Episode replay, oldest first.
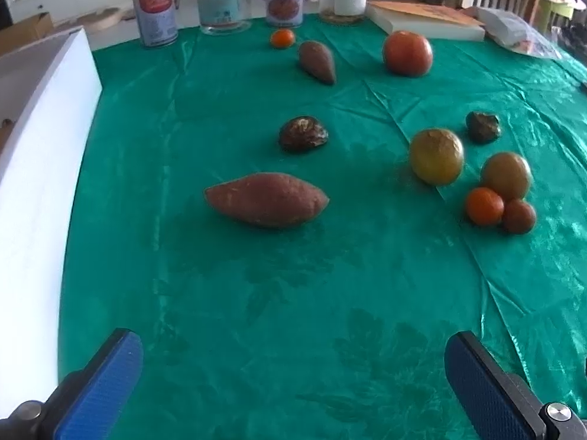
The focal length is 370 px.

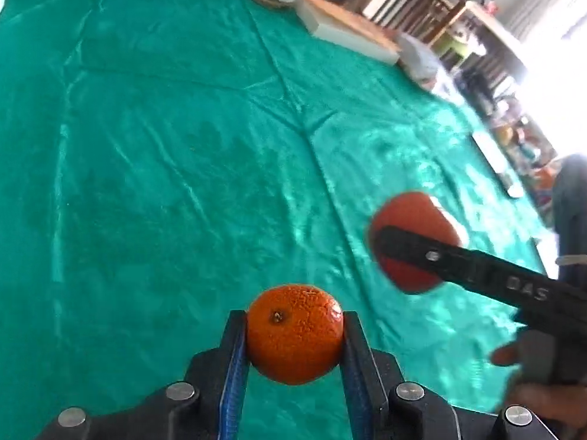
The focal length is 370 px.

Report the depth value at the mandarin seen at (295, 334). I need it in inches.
4.2 inches
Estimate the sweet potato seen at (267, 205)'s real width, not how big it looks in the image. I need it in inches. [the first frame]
1.6 inches
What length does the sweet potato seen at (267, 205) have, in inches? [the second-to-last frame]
3.7 inches
